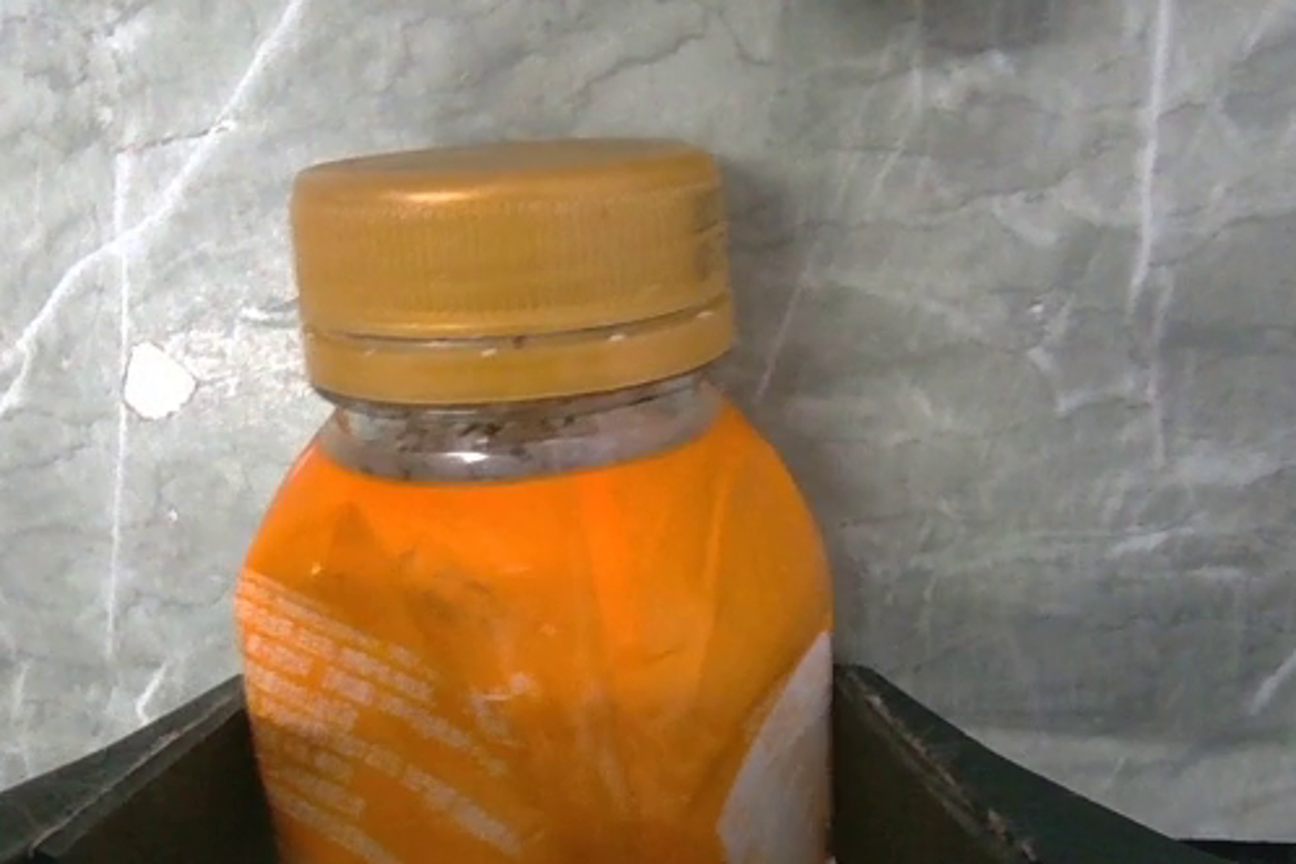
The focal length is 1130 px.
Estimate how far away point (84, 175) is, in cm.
13.0
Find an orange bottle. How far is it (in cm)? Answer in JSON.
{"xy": [534, 602], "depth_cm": 9.8}
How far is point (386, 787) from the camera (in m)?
0.104
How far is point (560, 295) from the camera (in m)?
0.097
